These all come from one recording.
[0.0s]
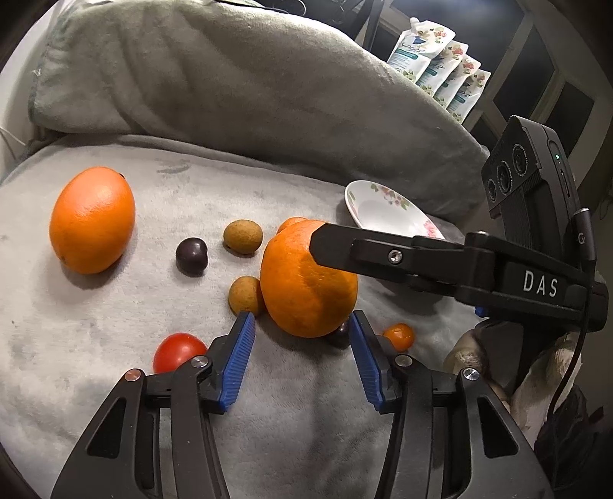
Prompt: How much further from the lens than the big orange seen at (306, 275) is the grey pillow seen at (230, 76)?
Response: 7.0 cm

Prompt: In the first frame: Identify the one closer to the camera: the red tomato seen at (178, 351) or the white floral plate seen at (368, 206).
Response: the red tomato

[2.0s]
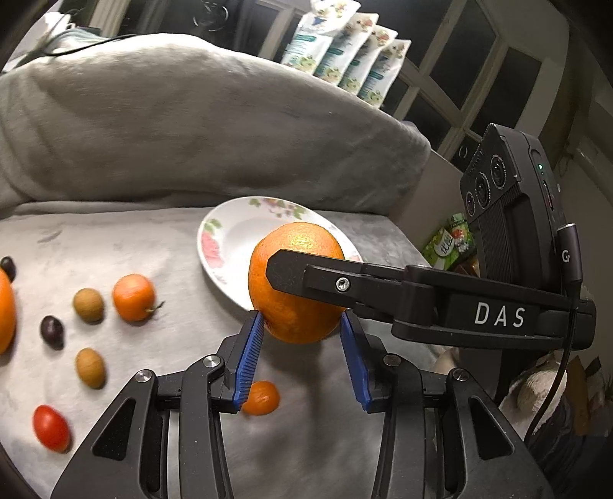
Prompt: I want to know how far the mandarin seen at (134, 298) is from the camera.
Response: 13.5 cm

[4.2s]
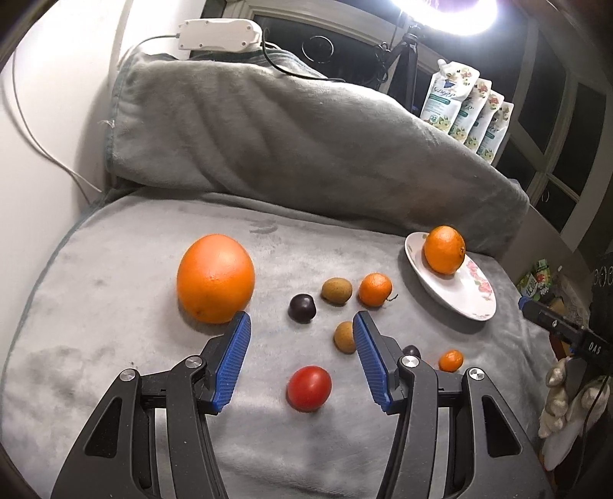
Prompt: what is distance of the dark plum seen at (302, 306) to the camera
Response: 20.2 cm

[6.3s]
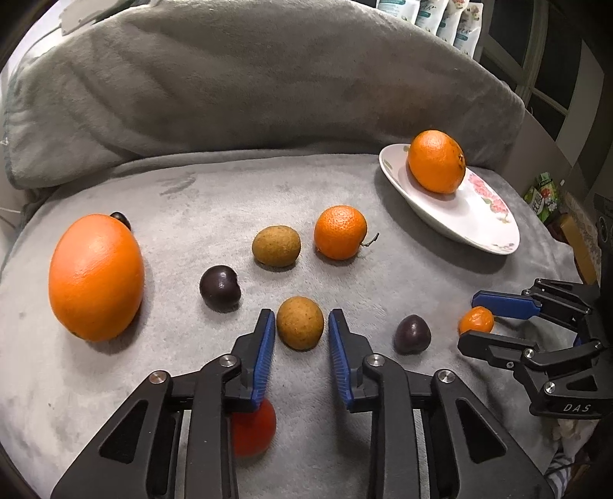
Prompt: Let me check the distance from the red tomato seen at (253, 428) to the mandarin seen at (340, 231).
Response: 11.4 cm

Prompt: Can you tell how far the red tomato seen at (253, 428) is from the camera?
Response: 7.2 cm

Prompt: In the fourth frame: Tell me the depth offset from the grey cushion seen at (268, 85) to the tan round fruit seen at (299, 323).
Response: -6.7 cm

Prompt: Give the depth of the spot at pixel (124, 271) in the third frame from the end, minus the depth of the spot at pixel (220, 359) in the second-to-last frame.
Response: 8.9 cm

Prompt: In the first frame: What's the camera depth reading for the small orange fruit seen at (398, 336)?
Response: 16.8 cm

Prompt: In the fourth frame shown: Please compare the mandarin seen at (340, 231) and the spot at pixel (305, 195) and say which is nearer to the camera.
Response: the mandarin seen at (340, 231)

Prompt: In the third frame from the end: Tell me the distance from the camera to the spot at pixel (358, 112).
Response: 27.8 cm

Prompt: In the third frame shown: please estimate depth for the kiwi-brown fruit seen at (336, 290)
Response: 22.4 cm

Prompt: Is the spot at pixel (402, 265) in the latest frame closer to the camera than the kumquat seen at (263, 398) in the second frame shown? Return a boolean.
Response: false

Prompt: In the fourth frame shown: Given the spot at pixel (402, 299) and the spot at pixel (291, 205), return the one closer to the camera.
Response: the spot at pixel (402, 299)

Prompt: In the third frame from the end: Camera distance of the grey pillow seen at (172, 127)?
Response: 18.5 cm

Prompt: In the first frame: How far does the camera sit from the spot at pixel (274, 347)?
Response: 14.3 cm

